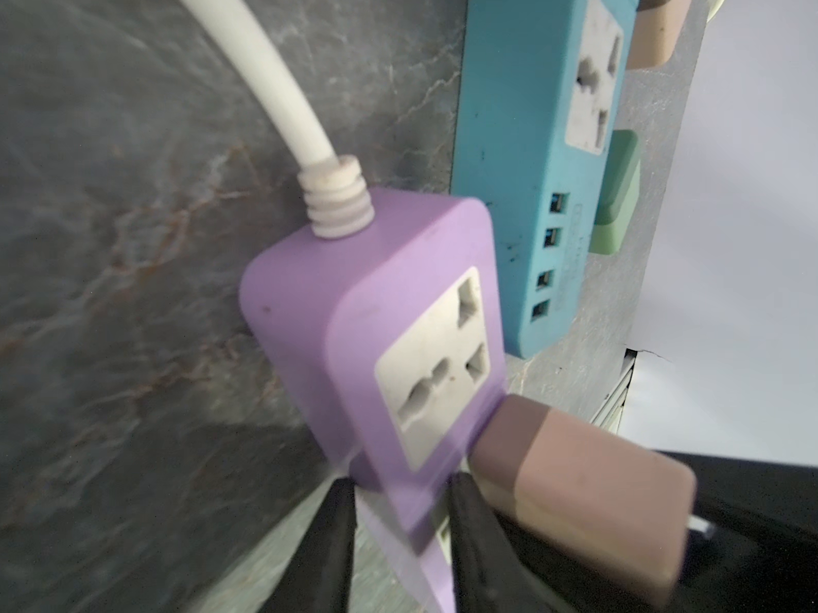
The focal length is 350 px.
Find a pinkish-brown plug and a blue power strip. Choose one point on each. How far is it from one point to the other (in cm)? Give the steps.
Pinkish-brown plug: at (578, 497), depth ≈ 8.0 cm
Blue power strip: at (508, 155), depth ≈ 9.8 cm
Offset across the image ≈ 8.1 cm
Depth offset = 9.8 - 8.0 = 1.8 cm
Total distance = √(offset across the image² + depth offset²) = √(8.1² + 1.8²) = 8.3 cm
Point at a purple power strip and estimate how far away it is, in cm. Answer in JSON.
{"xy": [375, 294], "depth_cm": 5.8}
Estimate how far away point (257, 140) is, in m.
0.068
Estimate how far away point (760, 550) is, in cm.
8.1
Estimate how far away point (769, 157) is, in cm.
35.8
